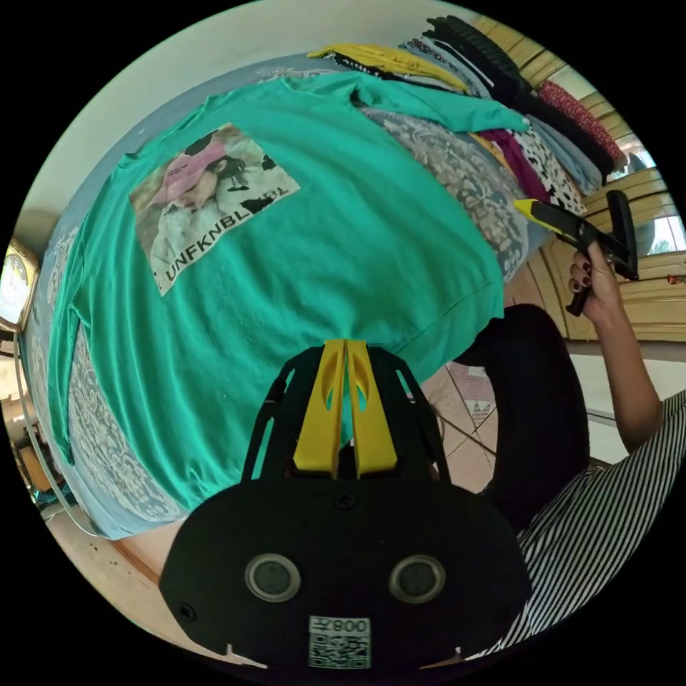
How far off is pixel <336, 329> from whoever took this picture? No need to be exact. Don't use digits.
twenty-two centimetres
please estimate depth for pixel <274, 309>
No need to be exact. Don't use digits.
twenty-one centimetres
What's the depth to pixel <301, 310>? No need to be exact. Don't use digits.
twenty-two centimetres
